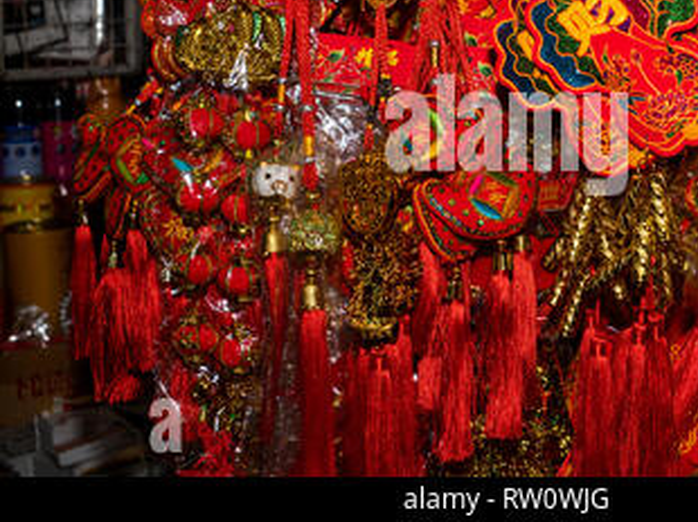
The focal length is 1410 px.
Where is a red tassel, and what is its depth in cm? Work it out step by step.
Location: (275, 334)
Edges: (269, 437), (280, 255)
Size in pixels = √((280 − 269)² + (437 − 255)²) = 182 px
Physical size ≈ 12.6 cm
Depth = focal length × physical size ÷ size in pixels = 1410 × 12.6 ÷ 182 = 97.6 cm
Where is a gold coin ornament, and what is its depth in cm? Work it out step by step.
Location: (233, 46)
Edges: (176, 50), (282, 41)
Size in pixels = √((282 − 176)² + (50 − 41)²) = 106 px
Physical size ≈ 7.4 cm
Depth = focal length × physical size ÷ size in pixels = 1410 × 7.4 ÷ 106 = 98.4 cm
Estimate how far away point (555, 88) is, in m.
0.94
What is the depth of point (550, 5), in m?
0.95
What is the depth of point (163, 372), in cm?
104.7
